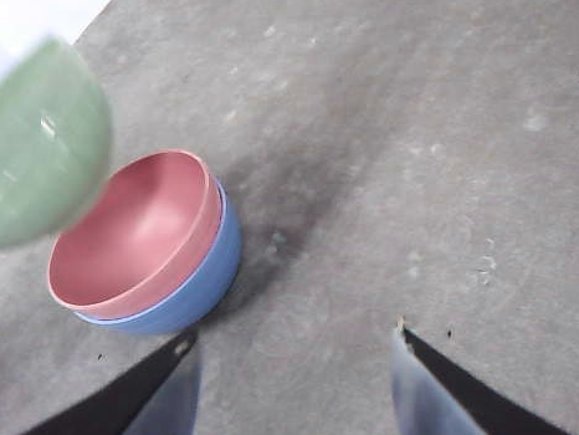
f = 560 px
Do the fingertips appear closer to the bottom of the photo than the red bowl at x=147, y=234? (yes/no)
Yes.
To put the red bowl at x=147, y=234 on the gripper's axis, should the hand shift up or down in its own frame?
The gripper should go down.
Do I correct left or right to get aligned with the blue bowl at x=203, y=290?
My answer: left.
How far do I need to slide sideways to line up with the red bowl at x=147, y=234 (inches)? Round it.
About 5 in left.
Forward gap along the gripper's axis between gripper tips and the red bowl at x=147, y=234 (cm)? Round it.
Looks like 35 cm.
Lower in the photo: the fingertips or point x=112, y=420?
In the photo, point x=112, y=420 appears lower than the fingertips.
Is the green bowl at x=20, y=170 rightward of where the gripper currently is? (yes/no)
No.
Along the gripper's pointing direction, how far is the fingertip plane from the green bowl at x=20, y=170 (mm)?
193 mm or so.
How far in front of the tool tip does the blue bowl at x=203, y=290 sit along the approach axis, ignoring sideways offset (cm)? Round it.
Looks like 24 cm.
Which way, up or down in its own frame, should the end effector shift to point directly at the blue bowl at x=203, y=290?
Move the gripper down.
